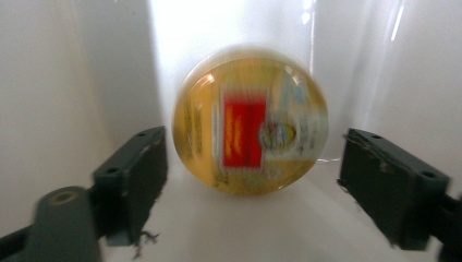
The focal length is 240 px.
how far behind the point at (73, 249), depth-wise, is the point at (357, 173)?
4.1 cm.
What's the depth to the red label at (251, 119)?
The depth is 7.9 cm.
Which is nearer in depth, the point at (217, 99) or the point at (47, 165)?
The point at (217, 99) sits closer.
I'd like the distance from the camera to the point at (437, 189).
Looks like 6.4 cm.
